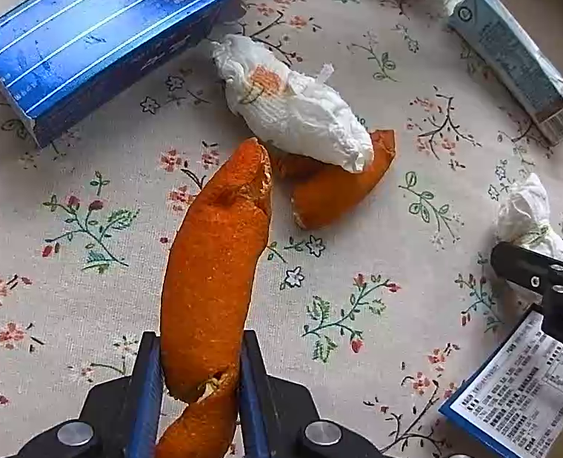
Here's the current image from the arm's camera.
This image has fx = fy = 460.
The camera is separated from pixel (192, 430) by 9.8 cm.
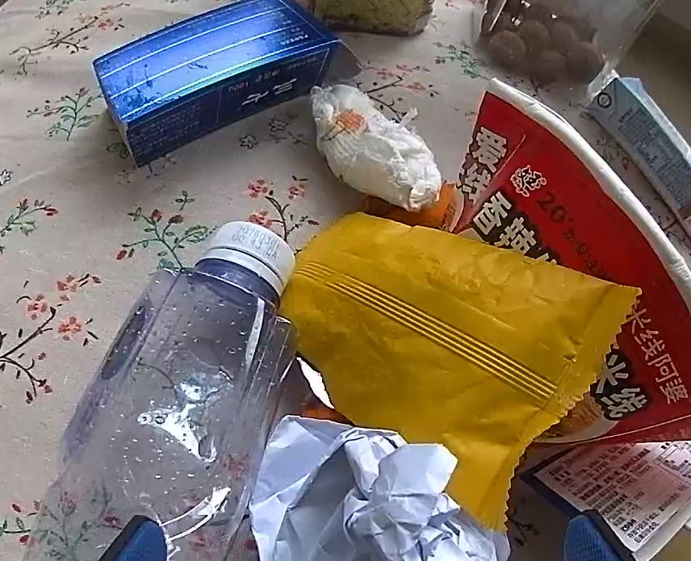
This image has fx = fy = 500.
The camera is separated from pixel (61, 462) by 15.4 cm.
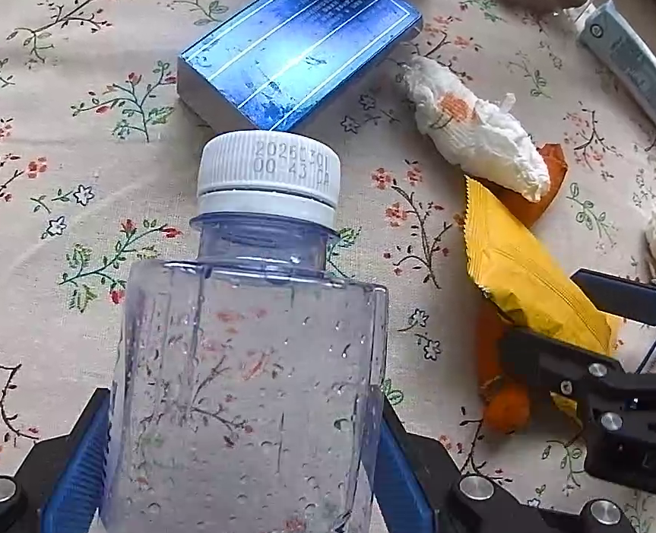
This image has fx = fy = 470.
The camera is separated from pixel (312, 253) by 9.5 cm.
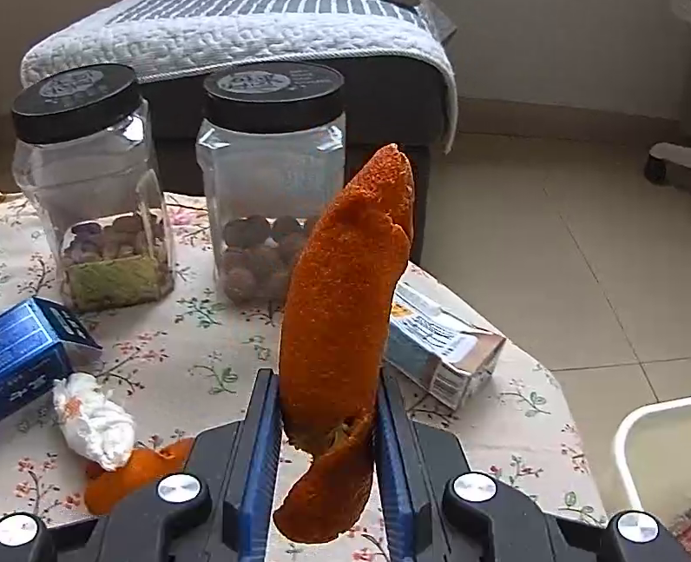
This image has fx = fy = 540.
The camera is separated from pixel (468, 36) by 112.5 cm.
